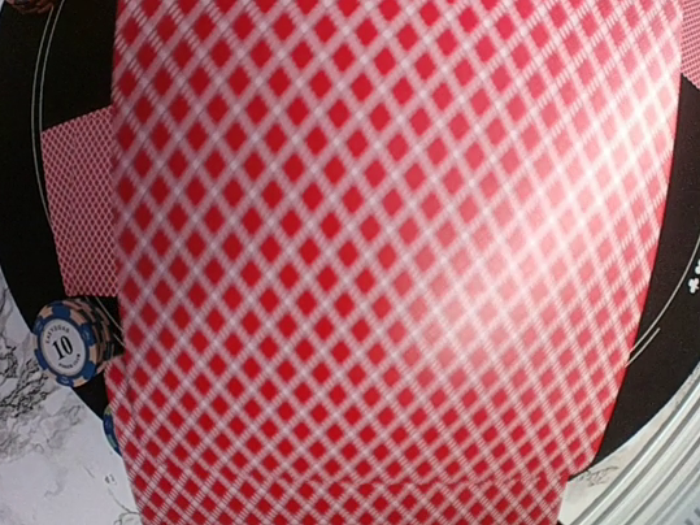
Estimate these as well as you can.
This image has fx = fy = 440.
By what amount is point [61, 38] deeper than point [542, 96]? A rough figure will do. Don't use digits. one hundred forty-one millimetres
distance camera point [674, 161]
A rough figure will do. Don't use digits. one hundred ninety-three millimetres
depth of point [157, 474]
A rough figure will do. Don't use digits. forty-nine millimetres
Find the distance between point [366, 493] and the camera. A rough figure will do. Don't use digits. forty-nine millimetres
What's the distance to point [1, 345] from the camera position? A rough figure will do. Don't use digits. one hundred ninety-seven millimetres
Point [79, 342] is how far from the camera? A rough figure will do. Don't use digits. one hundred seventy-five millimetres
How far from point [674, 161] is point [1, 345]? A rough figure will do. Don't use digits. three hundred ninety-seven millimetres
